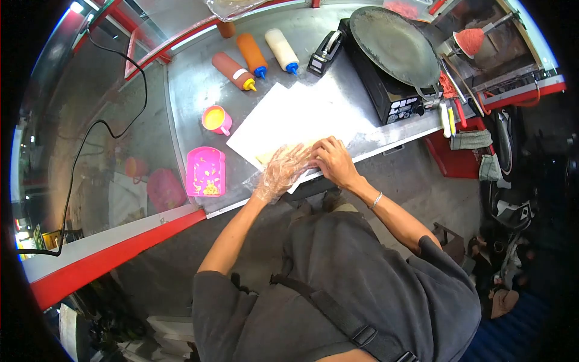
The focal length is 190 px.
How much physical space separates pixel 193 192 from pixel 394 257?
23.03 inches

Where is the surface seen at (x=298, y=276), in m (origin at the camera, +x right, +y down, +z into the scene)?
(0.005, 0.184, 0.326)

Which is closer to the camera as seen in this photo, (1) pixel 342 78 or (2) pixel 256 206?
(2) pixel 256 206

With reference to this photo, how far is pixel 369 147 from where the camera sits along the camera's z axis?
0.562 m

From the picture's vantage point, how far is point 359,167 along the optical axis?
1516 millimetres

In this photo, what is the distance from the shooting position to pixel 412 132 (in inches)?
22.27

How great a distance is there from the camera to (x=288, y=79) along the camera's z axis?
0.540 metres

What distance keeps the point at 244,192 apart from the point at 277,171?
0.427ft

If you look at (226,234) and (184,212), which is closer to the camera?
(226,234)

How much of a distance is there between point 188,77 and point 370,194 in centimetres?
72.9

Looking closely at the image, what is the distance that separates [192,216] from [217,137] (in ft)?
0.832

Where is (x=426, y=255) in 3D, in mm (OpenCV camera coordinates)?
(249, 144, 271)

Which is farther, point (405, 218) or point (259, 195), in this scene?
point (259, 195)

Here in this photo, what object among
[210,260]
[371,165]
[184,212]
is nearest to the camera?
[210,260]

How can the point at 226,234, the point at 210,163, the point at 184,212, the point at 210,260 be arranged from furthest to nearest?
the point at 210,163
the point at 184,212
the point at 226,234
the point at 210,260

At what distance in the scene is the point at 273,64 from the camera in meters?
0.542

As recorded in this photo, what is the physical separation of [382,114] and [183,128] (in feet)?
2.178

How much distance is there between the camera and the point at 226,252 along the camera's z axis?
1.264 ft

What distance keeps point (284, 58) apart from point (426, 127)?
576 mm

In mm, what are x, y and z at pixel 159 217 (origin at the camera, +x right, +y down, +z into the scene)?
(-327, 87, 351)

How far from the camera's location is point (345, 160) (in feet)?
1.434

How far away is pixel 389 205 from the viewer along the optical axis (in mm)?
409

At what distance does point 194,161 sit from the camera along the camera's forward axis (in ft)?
1.768
